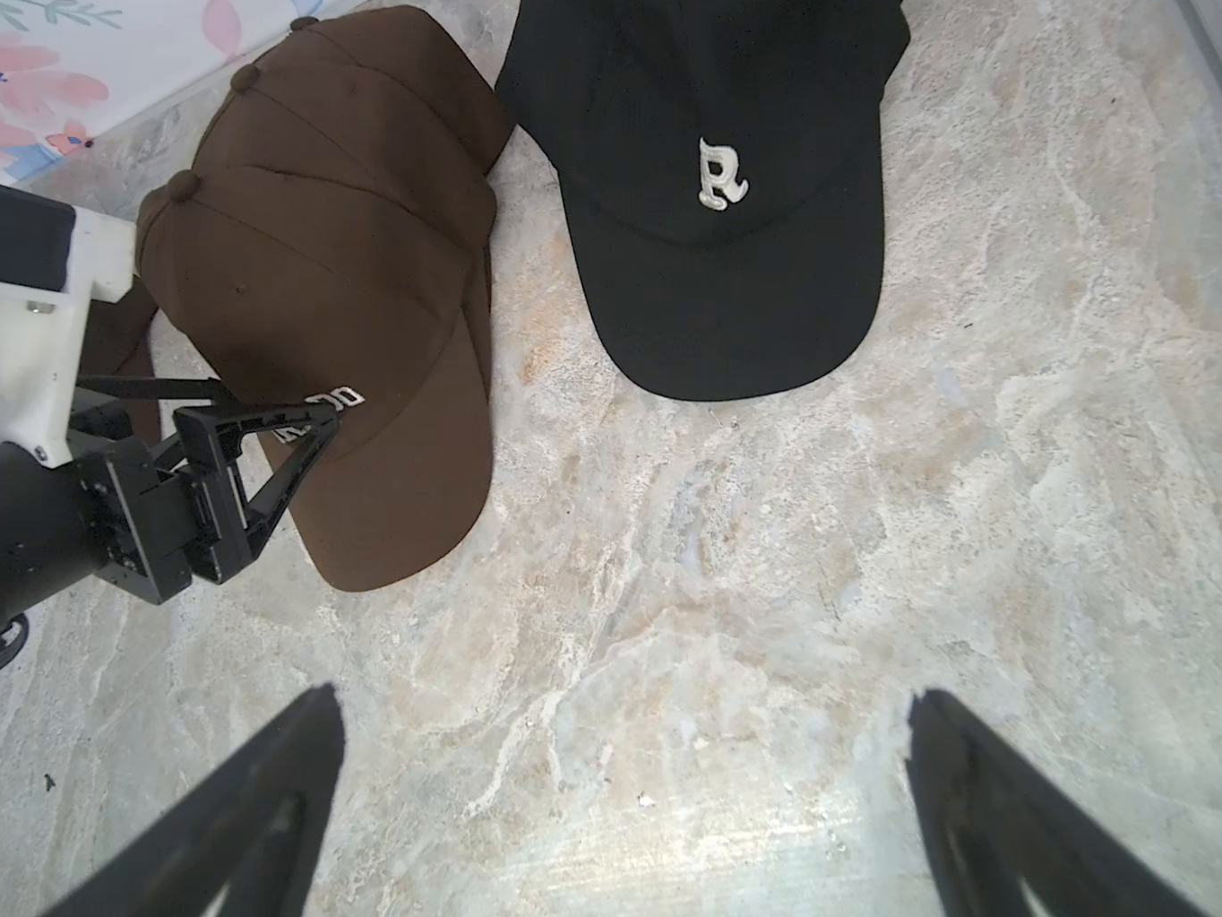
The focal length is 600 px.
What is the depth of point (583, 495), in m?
0.36
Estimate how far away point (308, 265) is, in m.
0.28
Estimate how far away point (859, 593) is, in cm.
31.6
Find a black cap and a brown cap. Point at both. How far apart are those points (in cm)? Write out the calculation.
Black cap: at (711, 24), depth ≈ 24.5 cm
Brown cap: at (311, 248), depth ≈ 28.7 cm
Difference in the image plane ≈ 20.0 cm
Depth difference = 28.7 - 24.5 = 4.2 cm
Distance = sqrt(difference in the image plane^2 + depth difference^2) = sqrt(20.0^2 + 4.2^2) = 20.4 cm
